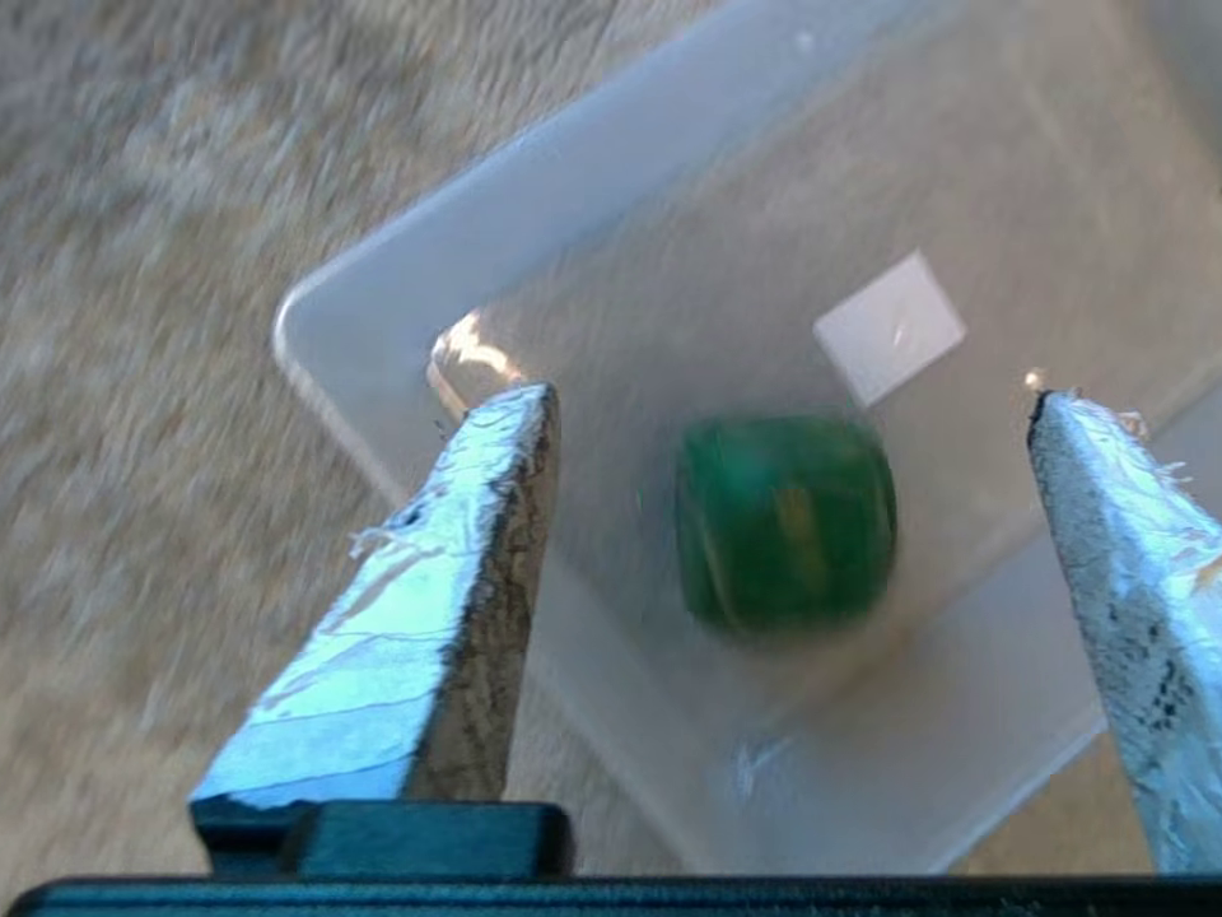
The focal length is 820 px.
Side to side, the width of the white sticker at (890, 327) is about 4.3 centimetres.
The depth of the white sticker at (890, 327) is 25.3 centimetres.
